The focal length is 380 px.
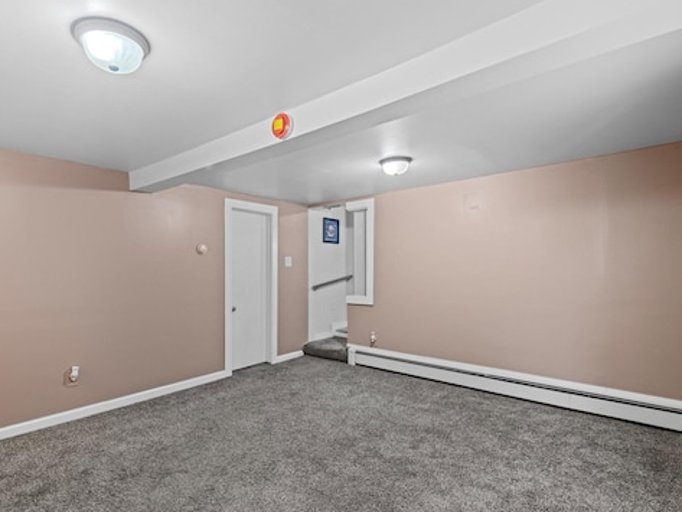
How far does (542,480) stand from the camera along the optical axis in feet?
8.09

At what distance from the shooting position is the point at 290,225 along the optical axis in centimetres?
542

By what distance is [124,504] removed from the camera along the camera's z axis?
199 cm

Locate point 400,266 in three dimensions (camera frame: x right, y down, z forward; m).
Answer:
(0.70, 0.13, 4.86)

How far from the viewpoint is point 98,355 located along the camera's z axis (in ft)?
11.0

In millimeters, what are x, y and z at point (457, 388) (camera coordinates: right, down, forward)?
(1220, 1428, 4251)

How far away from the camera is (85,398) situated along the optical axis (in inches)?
127

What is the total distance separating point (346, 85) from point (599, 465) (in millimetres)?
2870

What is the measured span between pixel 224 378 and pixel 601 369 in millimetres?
3736

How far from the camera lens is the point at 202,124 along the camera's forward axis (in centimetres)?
249

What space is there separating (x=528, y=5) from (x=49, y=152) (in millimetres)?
3375

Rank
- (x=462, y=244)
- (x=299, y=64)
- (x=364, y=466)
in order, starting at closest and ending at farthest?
(x=299, y=64), (x=364, y=466), (x=462, y=244)

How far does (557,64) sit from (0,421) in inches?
165

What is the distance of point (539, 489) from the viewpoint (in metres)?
2.37

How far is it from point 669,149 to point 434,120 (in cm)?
216

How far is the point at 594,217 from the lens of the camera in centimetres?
368

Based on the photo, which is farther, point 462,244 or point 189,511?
point 462,244

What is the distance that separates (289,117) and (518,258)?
113 inches

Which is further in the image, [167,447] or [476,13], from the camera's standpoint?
[167,447]

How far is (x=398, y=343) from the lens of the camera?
484 centimetres

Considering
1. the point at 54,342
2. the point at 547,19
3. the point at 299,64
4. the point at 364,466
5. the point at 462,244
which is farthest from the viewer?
the point at 462,244

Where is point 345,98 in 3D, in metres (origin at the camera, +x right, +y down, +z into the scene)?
(0.01, -0.82, 2.05)
